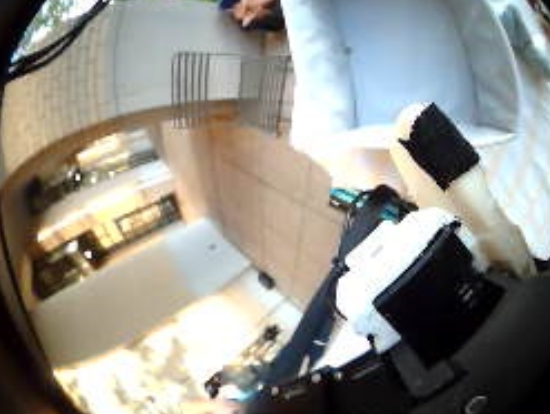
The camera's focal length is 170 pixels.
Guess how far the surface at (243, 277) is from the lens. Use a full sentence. Seen from the camera, the surface at (243, 277) lies at a depth of 3.32 meters.
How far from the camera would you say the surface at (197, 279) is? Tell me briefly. The surface at (197, 279) is at a depth of 3.23 meters.
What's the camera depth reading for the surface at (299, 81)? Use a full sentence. From where the picture was taken, the surface at (299, 81) is about 0.18 meters away.
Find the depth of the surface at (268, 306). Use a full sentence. Along the camera's viewing axis, the surface at (268, 306) is 2.94 meters out.
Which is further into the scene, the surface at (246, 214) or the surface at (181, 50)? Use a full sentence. Of the surface at (246, 214) and the surface at (181, 50), the camera is farther from the surface at (246, 214).
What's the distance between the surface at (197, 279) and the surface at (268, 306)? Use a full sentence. From the surface at (197, 279) to the surface at (268, 306) it is 1.51 meters.
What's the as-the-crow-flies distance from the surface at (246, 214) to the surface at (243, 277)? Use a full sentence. The surface at (246, 214) and the surface at (243, 277) sit about 1.44 meters from each other.
